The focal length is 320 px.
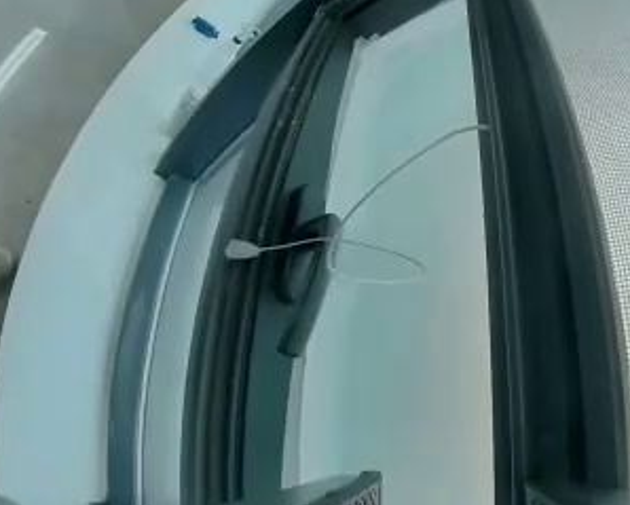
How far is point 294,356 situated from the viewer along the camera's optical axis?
228mm

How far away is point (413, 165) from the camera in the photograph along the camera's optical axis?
27.9 cm

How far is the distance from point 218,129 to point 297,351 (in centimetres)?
71.1

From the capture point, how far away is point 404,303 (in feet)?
0.73

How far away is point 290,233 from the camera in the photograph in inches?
12.09

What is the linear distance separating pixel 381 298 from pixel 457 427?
0.376 ft

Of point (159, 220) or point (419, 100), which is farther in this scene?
point (159, 220)

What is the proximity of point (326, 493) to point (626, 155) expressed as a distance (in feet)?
0.77

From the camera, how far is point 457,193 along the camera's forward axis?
22.7 cm

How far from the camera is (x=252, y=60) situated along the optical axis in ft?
2.04

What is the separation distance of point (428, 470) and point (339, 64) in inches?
19.52

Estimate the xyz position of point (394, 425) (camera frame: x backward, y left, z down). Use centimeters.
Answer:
(-19.1, -4.6, 11.5)

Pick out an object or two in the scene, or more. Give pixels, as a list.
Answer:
- bar (506, 201)

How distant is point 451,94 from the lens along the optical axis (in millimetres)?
285

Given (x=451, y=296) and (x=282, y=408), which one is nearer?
(x=451, y=296)

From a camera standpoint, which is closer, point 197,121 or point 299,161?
point 299,161

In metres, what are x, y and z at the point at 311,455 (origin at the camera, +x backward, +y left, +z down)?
(-0.240, 0.013, 0.164)

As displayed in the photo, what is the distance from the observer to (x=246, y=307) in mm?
282
